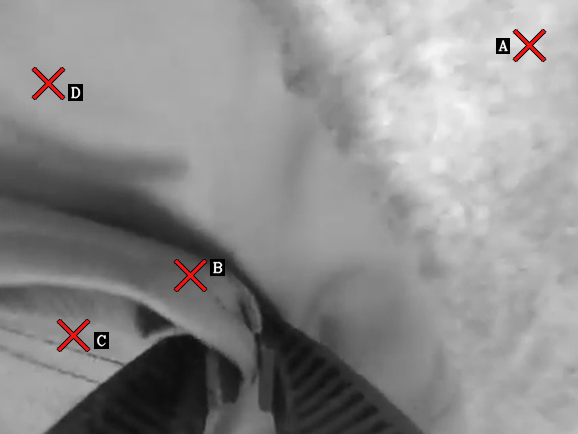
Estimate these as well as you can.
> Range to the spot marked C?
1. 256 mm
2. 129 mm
2.
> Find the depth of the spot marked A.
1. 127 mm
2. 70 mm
1.
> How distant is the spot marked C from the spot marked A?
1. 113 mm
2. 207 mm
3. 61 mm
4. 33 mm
1.
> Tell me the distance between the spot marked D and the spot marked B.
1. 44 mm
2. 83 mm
1.
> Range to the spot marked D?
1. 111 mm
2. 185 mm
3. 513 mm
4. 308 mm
1.
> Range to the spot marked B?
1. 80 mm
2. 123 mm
2.
